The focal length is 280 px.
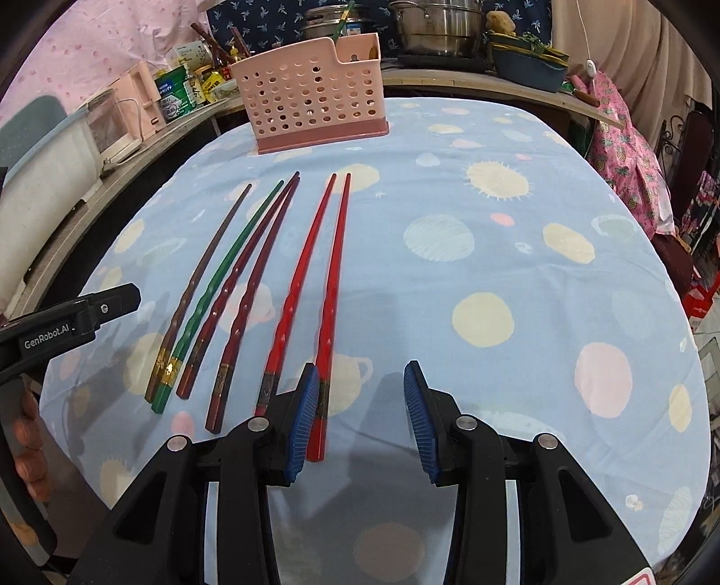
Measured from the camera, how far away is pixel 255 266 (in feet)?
0.621

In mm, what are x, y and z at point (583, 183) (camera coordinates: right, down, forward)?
(243, -130, 212)

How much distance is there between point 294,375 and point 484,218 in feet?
0.559

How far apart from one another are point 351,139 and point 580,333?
319mm

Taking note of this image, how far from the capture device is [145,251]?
242 millimetres

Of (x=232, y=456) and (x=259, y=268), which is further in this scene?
(x=259, y=268)

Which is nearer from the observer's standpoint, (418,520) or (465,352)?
(418,520)

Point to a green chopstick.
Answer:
(343, 17)

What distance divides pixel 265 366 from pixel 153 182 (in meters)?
0.657

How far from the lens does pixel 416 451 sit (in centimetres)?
10.9

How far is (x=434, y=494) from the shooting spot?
0.096 metres

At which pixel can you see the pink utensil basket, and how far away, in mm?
[314, 92], 263 mm

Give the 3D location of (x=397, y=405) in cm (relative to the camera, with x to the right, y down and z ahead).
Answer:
(1.7, 4.8, 12.3)

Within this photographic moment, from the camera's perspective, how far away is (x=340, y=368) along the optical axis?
13.9 centimetres

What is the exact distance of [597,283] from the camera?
0.140 m

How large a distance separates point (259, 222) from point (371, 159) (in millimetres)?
132

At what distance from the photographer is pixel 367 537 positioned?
0.087 metres

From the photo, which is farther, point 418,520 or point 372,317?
point 372,317

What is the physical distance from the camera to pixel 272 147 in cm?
33.0
